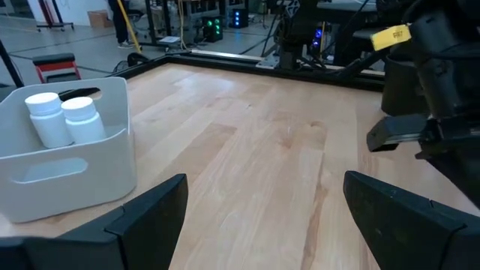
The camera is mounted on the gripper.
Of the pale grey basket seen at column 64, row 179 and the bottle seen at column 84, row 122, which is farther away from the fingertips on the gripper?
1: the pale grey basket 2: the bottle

2

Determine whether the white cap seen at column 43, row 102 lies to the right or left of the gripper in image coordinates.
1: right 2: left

2

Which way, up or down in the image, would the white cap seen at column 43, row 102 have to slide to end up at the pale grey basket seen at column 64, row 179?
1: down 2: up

1

